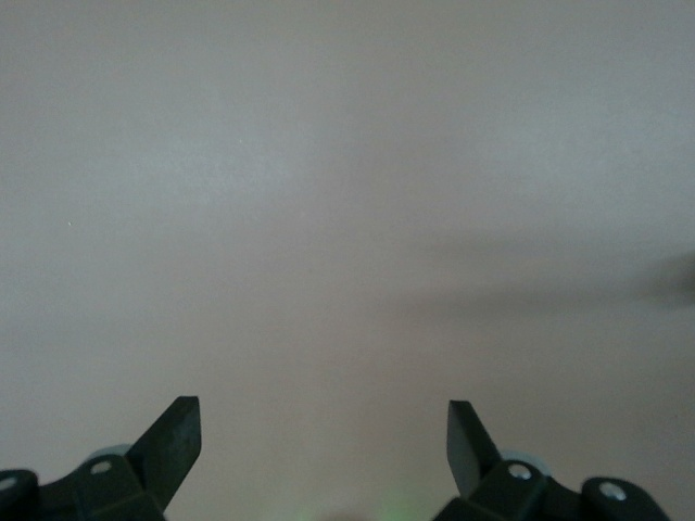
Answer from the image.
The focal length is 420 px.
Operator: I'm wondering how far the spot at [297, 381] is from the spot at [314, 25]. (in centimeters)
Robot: The distance is about 52.5 centimetres.
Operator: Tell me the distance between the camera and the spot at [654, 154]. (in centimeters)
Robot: 61.2 centimetres from the camera.
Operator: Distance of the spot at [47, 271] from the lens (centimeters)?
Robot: Around 63.3 centimetres.
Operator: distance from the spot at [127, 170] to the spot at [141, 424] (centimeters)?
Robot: The distance is about 40.2 centimetres.
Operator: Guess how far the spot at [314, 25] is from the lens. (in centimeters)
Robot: Approximately 58.1 centimetres.
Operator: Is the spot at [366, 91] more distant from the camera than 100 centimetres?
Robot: No
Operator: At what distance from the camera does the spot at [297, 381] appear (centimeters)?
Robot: Roughly 66.4 centimetres.
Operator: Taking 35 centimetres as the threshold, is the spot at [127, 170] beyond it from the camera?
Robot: Yes
